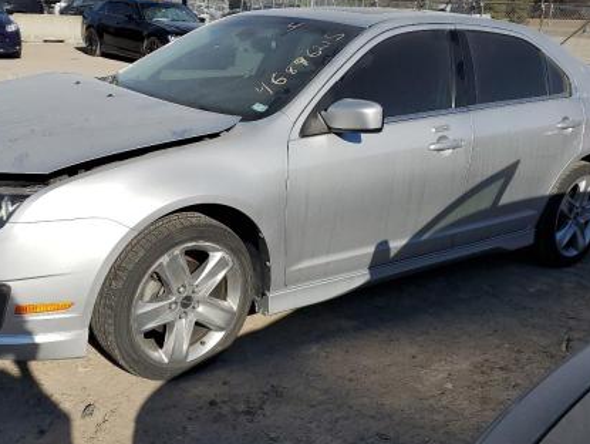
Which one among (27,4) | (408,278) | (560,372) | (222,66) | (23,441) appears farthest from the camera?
(27,4)

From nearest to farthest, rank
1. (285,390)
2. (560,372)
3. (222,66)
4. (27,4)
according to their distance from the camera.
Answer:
(560,372)
(285,390)
(222,66)
(27,4)

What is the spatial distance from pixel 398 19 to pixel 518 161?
1.17m

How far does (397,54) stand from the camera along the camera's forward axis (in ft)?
12.9

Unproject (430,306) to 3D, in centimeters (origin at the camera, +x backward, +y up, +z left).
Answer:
(-441, -51, -81)

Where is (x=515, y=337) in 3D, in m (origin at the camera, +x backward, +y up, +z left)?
(-4.12, -0.65, -1.23)

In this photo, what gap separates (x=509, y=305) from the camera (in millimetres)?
4538

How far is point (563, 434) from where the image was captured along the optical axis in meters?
1.56

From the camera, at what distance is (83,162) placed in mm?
2846

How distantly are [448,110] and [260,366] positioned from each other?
5.86 ft

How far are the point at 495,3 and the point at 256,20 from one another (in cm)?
1528

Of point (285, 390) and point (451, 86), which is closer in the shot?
point (285, 390)

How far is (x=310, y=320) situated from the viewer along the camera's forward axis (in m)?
4.06

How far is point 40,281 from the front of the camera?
2.75 m

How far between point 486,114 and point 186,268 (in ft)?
6.91

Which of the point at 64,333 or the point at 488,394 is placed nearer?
the point at 64,333

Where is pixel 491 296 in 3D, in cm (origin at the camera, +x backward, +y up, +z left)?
(-465, -47, -124)

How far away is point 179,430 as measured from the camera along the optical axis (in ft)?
9.70

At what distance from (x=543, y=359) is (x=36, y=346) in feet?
8.51

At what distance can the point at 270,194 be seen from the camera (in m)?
3.32

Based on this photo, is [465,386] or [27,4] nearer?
[465,386]

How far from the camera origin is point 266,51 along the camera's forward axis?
3.97 metres

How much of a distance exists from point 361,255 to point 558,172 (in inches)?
70.0
